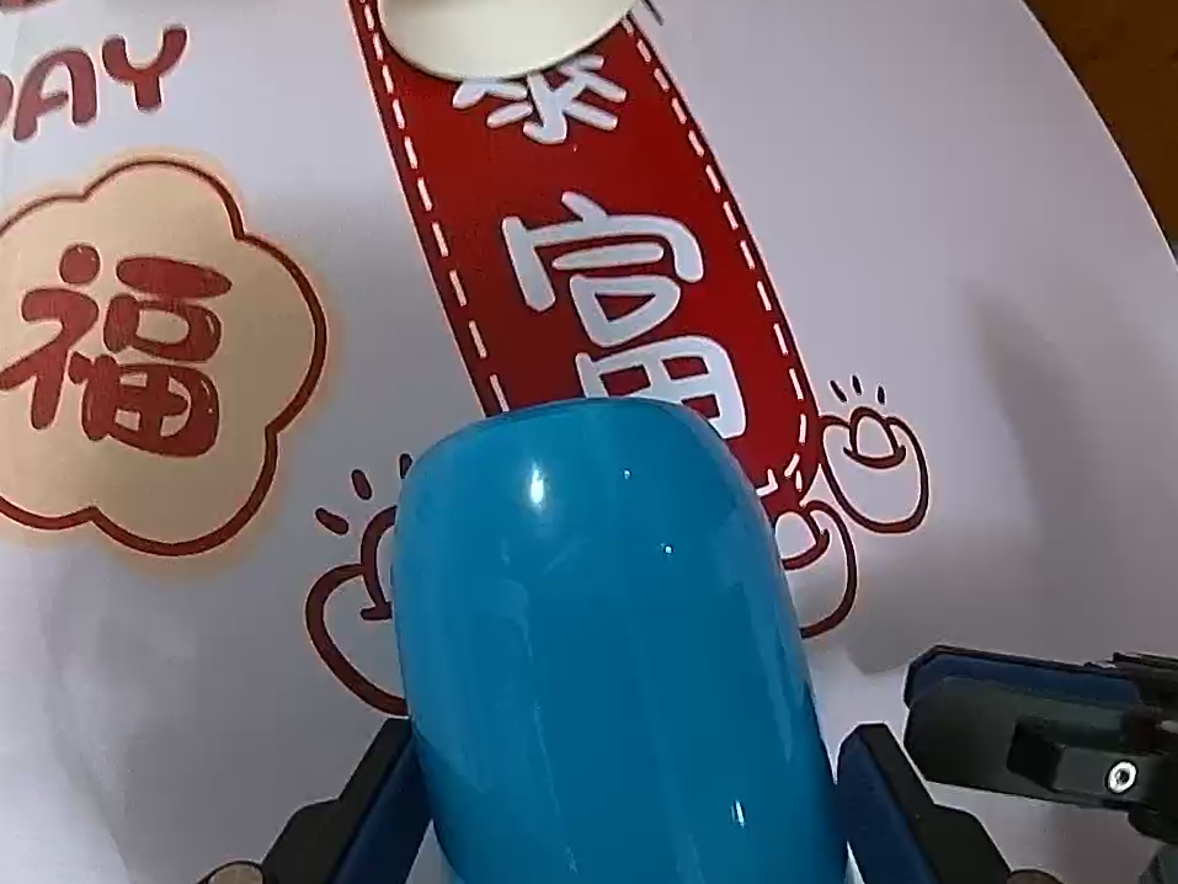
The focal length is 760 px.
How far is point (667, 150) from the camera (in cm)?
19.8
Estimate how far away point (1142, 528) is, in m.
0.288
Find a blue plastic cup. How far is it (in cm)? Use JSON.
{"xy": [600, 642], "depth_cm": 9.3}
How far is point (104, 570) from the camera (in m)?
0.114
